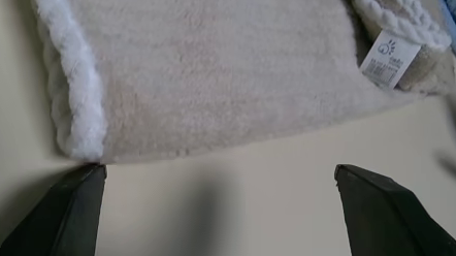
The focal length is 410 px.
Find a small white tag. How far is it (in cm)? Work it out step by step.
Position in the image: (392, 54)
Opposite edges: (375, 83), (401, 38)
Apparent size = sqrt((401 - 375)**2 + (83 - 38)**2) = 52 px
Real size ~ 3.3 cm
Depth = focal length * real size / apparent size = 410 * 3.3 / 52 = 26.0 cm
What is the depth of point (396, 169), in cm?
28.2
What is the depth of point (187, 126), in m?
0.154
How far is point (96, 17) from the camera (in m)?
0.143
